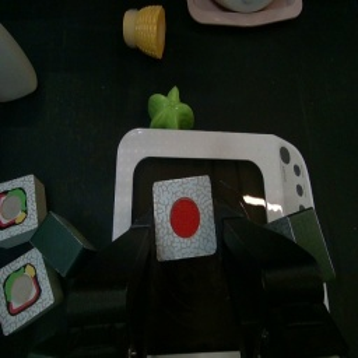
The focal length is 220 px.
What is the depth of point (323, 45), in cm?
27.0
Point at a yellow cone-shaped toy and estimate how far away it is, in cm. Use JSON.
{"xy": [146, 27], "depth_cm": 22.2}
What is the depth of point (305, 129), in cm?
24.1
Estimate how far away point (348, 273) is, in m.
0.207
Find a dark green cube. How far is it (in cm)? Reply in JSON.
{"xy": [58, 242], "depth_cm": 16.4}
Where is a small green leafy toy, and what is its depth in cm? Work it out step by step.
Location: (171, 108)
Edge pixels: (148, 107), (189, 107)
Span in the image = 189 - 148 = 41 px
Physical span ~ 4.0 cm
Depth = focal length * physical span / span in the image = 220 * 4.0 / 41 = 21.5 cm
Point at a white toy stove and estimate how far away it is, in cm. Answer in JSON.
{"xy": [141, 147], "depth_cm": 18.8}
